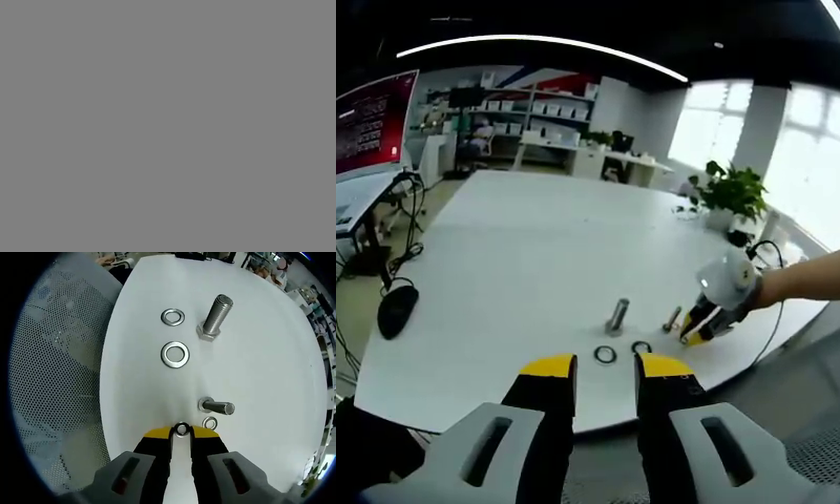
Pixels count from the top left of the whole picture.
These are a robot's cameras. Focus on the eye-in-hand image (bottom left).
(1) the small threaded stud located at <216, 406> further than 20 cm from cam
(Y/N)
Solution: N.
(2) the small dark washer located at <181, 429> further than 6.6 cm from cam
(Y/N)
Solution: Y.
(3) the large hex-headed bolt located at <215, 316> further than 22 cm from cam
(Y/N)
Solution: N.
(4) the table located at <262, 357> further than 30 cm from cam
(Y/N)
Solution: N.
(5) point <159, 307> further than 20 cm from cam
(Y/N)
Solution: N.
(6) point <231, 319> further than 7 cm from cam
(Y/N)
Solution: Y.
